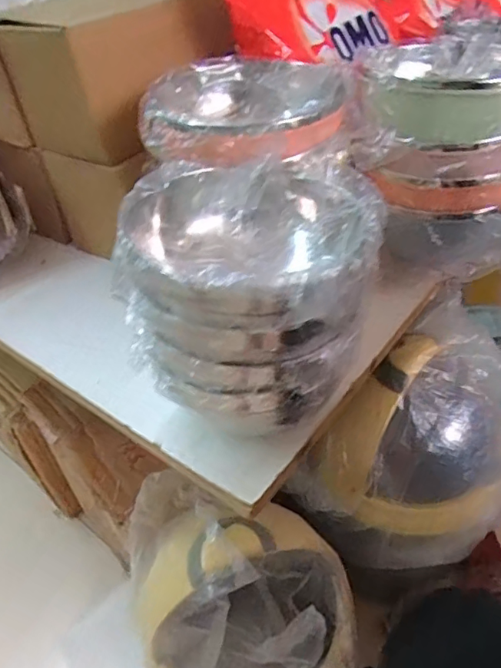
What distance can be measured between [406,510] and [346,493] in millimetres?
68

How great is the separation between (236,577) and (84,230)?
16.22 inches

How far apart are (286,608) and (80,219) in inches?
18.60

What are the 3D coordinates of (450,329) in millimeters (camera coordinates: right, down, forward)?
(225, -6, 560)

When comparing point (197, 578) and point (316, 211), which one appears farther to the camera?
point (197, 578)

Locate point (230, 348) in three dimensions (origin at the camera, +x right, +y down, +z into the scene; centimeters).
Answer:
(-1.1, 0.8, 28.0)

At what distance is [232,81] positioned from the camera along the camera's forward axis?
461 millimetres

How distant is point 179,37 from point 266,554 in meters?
0.534

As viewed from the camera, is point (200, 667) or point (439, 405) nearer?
point (200, 667)

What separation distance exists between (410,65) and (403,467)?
406 millimetres

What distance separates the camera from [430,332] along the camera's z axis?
559mm

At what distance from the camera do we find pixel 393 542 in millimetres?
569

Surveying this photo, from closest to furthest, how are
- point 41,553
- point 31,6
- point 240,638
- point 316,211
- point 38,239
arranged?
point 316,211
point 240,638
point 31,6
point 38,239
point 41,553

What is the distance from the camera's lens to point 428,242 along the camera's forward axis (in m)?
0.468

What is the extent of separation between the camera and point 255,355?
28.4 centimetres

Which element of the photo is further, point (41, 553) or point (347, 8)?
point (41, 553)

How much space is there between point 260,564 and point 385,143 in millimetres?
378

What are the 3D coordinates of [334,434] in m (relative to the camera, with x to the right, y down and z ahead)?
(0.090, 0.108, 0.535)

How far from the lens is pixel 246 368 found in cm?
29.1

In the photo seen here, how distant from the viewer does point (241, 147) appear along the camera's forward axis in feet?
1.191

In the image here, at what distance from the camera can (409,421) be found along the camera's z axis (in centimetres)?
51.5

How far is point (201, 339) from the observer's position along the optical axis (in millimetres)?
277

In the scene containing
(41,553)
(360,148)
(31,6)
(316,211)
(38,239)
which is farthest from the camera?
(41,553)
